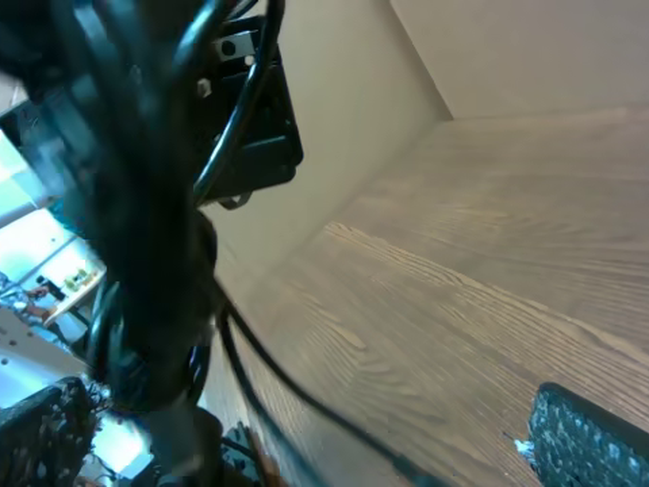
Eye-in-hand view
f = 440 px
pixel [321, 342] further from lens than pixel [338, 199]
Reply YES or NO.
NO
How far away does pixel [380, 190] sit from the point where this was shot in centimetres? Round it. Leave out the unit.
100
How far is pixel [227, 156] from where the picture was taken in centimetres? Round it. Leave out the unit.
16
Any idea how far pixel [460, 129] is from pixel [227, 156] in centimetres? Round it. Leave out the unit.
92
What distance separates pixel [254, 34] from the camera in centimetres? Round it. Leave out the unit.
18
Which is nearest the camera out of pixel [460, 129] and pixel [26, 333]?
pixel [26, 333]
